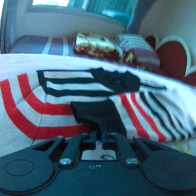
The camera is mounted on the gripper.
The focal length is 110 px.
I'd like the distance from the camera to the spot at pixel (33, 91). Tell me briefly.
It's roughly 16.3 cm from the lens.
Find the distance between the small knitted sweater near (26, 108) and the spot at pixel (163, 71). Tell me briefly.
~167.2 cm
depth of the spot at pixel (181, 132)
Tell me briefly.
It's roughly 20.7 cm from the lens.
Quick one: depth of the spot at pixel (163, 71)? Tell me briefly.
Depth: 138.6 cm.
Let me know the depth of the small knitted sweater near (26, 108). Tell me briefly.
Roughly 13.8 cm.
Tell me the distance between the camera and the spot at pixel (150, 100). Tell me briefly.
Roughly 25.8 cm from the viewpoint.
At what distance from the camera does the spot at pixel (52, 94) appear? Tell me briefly.
About 17.6 cm from the camera.
